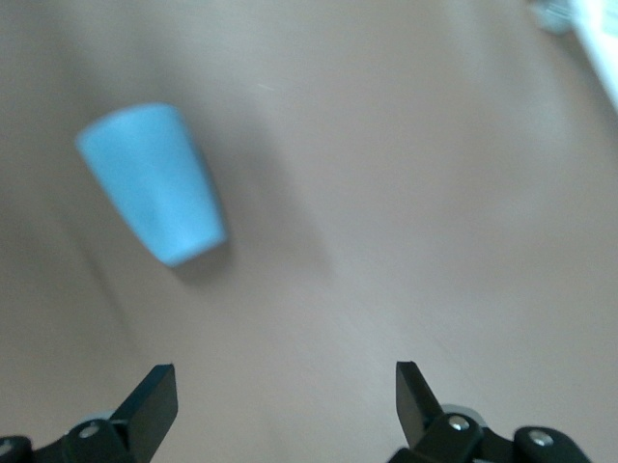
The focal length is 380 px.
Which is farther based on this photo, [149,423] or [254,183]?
[254,183]

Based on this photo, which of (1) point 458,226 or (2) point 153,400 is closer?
(2) point 153,400

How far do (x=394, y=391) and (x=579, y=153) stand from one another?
10.62 inches

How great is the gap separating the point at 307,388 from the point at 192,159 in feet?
0.700

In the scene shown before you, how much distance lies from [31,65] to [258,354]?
313mm

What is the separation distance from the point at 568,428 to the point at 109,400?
40.5cm

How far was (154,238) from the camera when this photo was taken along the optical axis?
259mm

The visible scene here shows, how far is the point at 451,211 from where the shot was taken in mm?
331

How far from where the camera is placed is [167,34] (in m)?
0.319

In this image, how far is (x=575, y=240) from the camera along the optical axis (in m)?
0.333

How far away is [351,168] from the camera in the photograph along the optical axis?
32.8cm

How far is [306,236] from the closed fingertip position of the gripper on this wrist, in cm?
17.2

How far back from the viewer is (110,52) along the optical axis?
31.6 cm

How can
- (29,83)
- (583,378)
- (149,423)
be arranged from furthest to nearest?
1. (583,378)
2. (29,83)
3. (149,423)

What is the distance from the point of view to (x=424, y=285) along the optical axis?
0.329m

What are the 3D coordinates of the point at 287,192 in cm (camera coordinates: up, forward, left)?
(3.5, 32.6, 2.1)

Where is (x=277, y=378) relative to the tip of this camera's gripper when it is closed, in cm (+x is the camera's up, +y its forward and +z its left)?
(-6.7, 16.0, 1.9)

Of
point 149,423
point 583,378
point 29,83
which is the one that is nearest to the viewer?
point 149,423

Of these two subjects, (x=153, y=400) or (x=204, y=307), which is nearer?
(x=153, y=400)

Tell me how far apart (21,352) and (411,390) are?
1.129 feet

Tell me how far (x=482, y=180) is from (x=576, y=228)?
0.315 ft

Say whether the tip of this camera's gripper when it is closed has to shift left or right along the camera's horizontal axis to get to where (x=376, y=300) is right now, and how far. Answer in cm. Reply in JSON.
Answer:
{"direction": "right", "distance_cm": 6.7}

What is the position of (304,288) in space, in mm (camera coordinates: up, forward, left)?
(-49, 325, 6)

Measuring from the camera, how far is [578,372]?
33.4 cm

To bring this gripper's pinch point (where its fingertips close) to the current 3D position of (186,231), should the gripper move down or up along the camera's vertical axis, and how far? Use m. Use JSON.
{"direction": "up", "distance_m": 0.061}

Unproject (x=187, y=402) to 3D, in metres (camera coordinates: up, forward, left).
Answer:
(-0.147, 0.321, 0.107)

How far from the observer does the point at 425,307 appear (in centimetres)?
32.9
